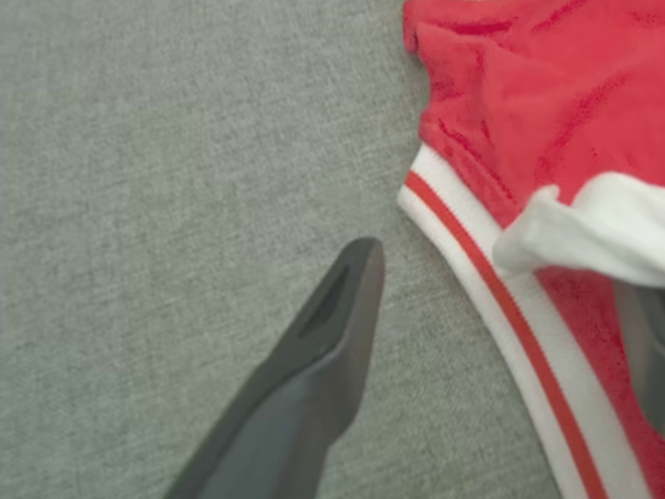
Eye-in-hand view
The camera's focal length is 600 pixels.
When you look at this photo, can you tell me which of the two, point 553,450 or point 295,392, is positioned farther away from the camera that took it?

point 553,450

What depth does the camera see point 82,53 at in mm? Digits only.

195

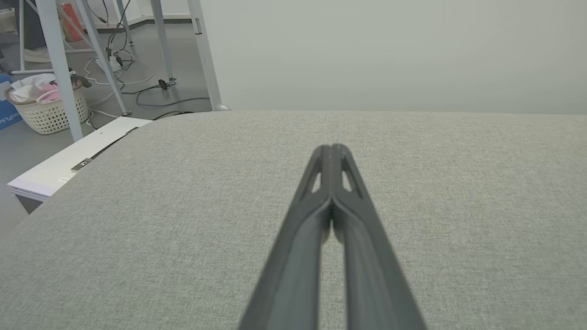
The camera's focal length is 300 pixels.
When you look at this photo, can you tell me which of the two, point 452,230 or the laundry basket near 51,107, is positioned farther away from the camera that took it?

laundry basket near 51,107

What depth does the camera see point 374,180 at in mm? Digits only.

304

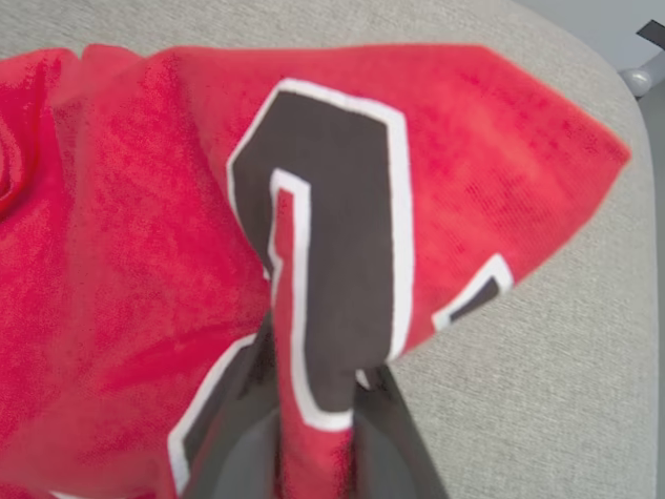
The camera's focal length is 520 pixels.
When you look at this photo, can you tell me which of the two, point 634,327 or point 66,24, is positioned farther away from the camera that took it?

point 634,327

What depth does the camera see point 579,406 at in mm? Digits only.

279

